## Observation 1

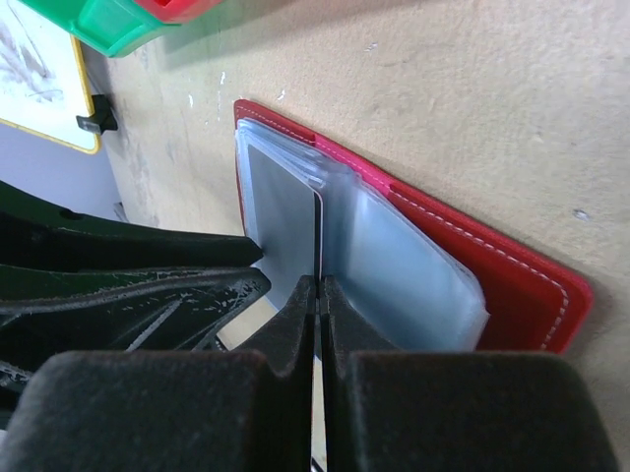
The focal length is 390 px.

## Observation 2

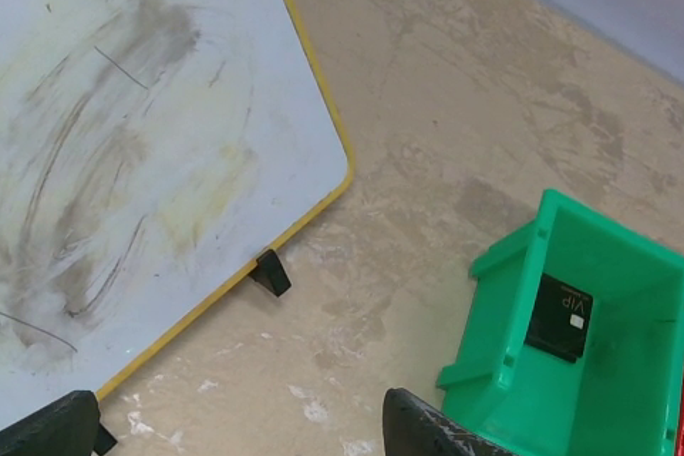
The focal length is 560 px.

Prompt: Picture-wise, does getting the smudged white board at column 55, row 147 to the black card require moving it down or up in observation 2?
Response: Down

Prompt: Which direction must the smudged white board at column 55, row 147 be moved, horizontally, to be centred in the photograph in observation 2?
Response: Right

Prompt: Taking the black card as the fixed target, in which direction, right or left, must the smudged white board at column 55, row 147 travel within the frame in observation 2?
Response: Right

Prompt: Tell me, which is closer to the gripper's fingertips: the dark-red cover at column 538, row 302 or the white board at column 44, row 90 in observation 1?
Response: The dark-red cover

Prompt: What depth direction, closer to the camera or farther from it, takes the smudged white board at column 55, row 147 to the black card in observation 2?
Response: Farther

